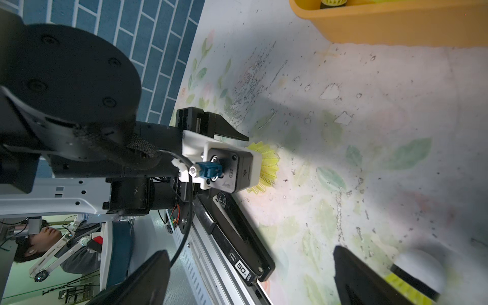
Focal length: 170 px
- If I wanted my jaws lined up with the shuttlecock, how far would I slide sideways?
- right by 0.031 m
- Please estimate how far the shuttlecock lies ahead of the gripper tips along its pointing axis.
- 0.163 m
